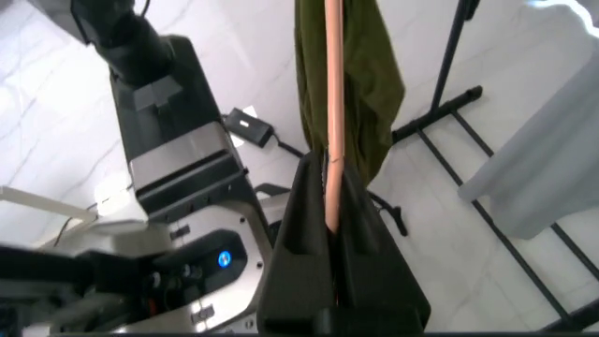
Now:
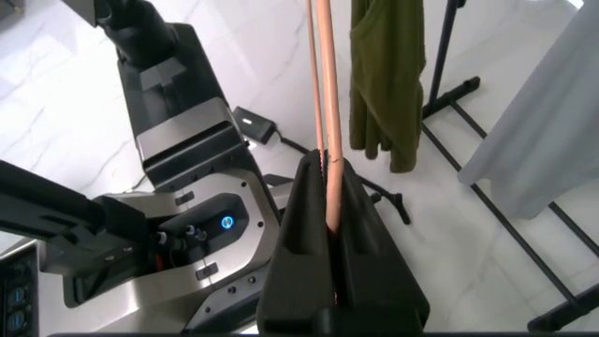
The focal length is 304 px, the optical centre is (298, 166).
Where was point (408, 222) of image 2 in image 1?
[405, 234]
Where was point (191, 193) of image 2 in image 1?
[187, 227]
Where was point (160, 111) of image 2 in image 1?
[155, 134]
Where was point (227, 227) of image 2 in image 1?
[225, 264]
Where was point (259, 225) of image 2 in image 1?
[258, 265]
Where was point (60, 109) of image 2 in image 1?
[51, 102]
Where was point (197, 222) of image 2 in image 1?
[192, 259]
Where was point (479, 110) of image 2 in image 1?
[480, 120]
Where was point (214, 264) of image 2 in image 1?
[211, 306]
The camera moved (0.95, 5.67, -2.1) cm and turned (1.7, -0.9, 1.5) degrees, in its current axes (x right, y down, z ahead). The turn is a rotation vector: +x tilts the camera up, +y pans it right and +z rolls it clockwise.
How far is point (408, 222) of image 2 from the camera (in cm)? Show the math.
In image 1: (405, 234)
Lens distortion: small
With the camera's turn undone = (405, 234) rotated by (-1.7, 0.9, -1.5) degrees = (413, 241)
Parallax in y = 241 - 222 = 19 px
Pixels from centre = 241 - 166 = 75 px
Depth = (focal length * move down - pixels from centre * move ahead) / parallax = (304 * 5.67 - 75 * (-2.1)) / 19 = (1723.68 - (-157.5)) / 19 = 1881.18 / 19 = 99.0 cm
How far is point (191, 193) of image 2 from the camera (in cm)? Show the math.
In image 1: (187, 227)
Lens distortion: small
With the camera's turn undone = (187, 227) rotated by (-1.7, 0.9, -1.5) degrees = (193, 239)
Parallax in y = 239 - 193 = 46 px
Pixels from centre = 239 - 166 = 73 px
Depth = (focal length * move down - pixels from centre * move ahead) / parallax = (304 * 5.67 - 73 * (-2.1)) / 46 = (1723.68 - (-153.3)) / 46 = 1876.98 / 46 = 40.8 cm
